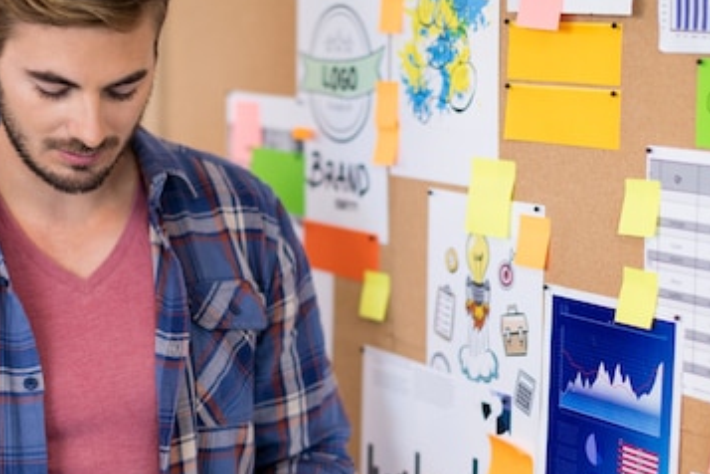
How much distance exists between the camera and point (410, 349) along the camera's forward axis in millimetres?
2017

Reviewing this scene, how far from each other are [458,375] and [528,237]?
0.27 metres

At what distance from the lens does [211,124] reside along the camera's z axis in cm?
247

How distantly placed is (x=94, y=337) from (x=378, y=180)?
537 mm

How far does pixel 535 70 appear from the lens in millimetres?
1715

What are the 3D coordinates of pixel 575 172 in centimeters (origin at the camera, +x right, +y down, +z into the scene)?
(27, -8, 167)

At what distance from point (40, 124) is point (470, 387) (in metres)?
0.68

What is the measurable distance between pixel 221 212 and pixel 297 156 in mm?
424

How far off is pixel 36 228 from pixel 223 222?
245mm

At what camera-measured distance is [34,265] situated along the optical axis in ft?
5.66

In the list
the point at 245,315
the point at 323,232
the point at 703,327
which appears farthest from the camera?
the point at 323,232

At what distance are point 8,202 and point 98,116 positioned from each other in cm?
20

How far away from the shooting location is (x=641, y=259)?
1.57 m

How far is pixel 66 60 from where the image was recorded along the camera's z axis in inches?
64.0

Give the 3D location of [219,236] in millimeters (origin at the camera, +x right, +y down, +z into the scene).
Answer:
(-180, -1, 1821)

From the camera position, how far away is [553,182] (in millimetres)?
1702

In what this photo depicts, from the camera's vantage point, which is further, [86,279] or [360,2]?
[360,2]

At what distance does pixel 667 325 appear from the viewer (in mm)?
1552

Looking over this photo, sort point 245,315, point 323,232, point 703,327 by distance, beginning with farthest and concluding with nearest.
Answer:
point 323,232, point 245,315, point 703,327

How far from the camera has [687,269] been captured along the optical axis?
4.98 ft

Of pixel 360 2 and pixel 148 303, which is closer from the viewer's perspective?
pixel 148 303

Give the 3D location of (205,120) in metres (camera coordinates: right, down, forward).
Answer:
(-0.27, -0.21, 2.48)

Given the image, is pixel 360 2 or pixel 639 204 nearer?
pixel 639 204
